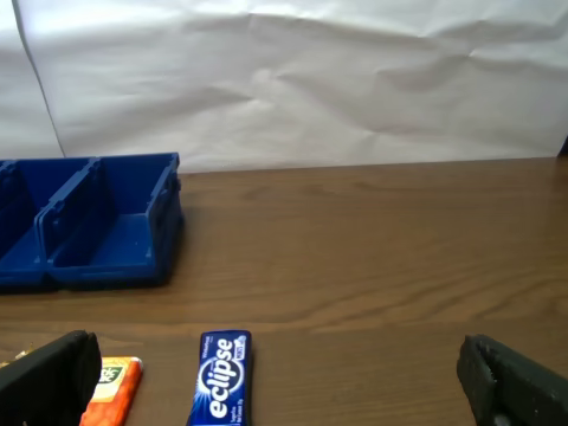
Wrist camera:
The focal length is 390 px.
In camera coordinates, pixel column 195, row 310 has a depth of 0.353 metres.
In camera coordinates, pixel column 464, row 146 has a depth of 0.639 metres.
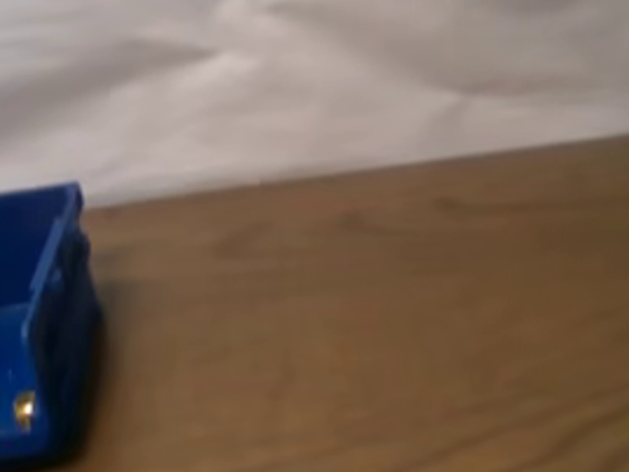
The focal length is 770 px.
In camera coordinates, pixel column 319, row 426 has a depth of 0.394 metres.
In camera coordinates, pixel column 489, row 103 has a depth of 0.623 metres.
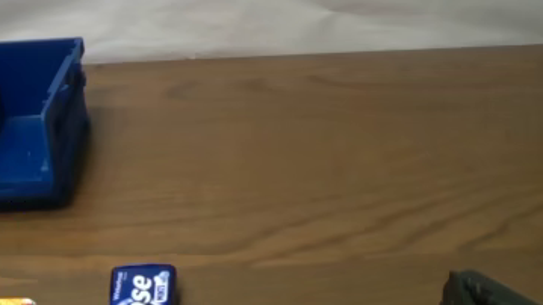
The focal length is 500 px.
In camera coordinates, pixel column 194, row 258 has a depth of 0.336 metres.
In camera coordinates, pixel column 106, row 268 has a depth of 0.325 metres.
